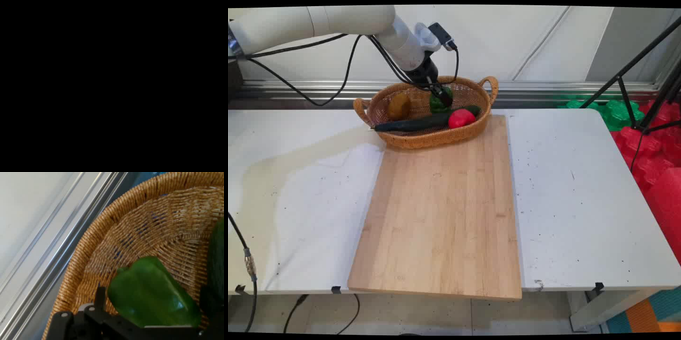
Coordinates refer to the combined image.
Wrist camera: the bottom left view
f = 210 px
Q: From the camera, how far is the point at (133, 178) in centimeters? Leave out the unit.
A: 36.4
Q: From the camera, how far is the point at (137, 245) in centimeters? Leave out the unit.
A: 25.1
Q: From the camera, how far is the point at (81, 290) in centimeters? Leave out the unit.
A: 22.3
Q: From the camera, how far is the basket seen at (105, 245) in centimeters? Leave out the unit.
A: 22.9
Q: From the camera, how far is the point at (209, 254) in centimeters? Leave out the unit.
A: 21.8
